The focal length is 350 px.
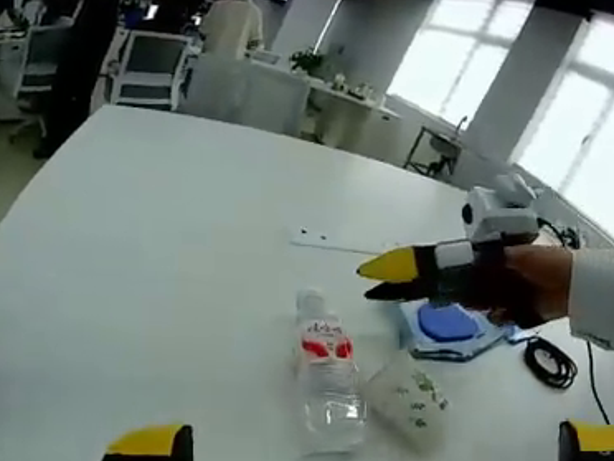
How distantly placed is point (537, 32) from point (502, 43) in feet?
1.60

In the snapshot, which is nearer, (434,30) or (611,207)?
(611,207)

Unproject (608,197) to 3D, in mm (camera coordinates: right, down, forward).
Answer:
(2145, -332, 1831)

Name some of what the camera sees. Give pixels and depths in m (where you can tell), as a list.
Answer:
- small white pouch (411, 403): 0.262 m
- clear plastic bottle (329, 379)
- white table (136, 263): 0.377 m
- flat socket strip (317, 237): 0.572 m
- black cable (548, 362)

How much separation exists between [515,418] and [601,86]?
9.687ft

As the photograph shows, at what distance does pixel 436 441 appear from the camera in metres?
0.28

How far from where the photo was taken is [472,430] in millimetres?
304

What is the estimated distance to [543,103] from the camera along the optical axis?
2.36 metres

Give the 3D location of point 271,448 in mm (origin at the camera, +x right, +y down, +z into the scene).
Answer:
(-36, 172, 241)

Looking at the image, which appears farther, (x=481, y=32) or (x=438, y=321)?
(x=481, y=32)

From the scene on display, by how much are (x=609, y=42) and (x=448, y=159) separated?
1962 millimetres

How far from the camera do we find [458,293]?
11.56 inches

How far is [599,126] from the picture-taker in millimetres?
1911

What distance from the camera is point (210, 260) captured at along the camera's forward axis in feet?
1.41

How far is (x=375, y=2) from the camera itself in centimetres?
516.4

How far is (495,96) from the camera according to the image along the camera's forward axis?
2.82 metres

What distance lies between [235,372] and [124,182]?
39.0 centimetres

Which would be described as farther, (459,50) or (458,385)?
(459,50)
